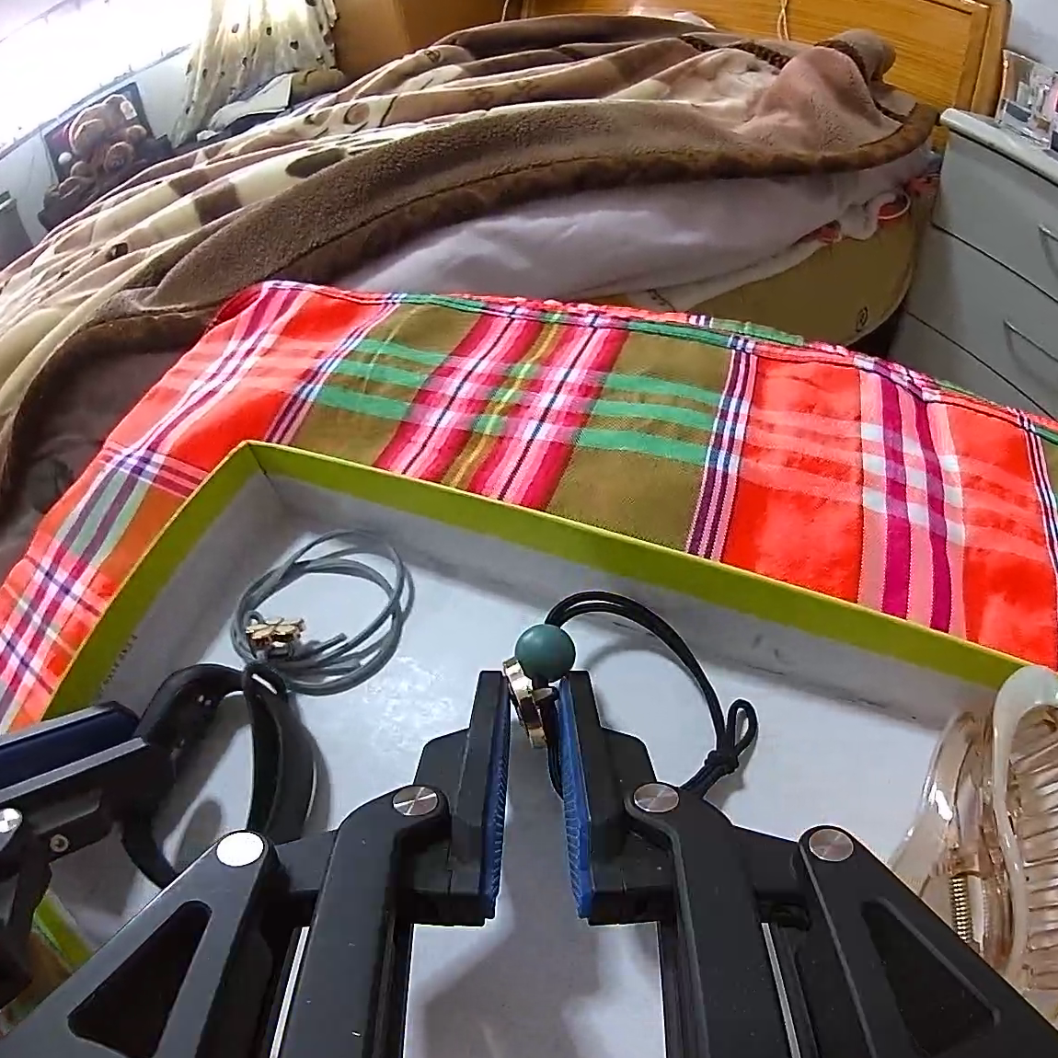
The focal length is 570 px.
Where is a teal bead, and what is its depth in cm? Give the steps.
Position in the image: (544, 650)
Endpoints: (525, 672), (565, 632)
Size in the image = √((565 - 525)² + (672 - 632)²) = 57 px
True size ≈ 1.2 cm
Distance from the camera = focal length × true size / size in the image = 570 × 1.2 / 57 = 12.0 cm
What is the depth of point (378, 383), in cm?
20.9
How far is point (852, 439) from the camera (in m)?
0.167
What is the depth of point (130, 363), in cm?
31.1
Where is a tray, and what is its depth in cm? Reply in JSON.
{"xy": [534, 1016], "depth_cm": 9.0}
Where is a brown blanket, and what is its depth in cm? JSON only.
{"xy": [503, 114], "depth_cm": 36.8}
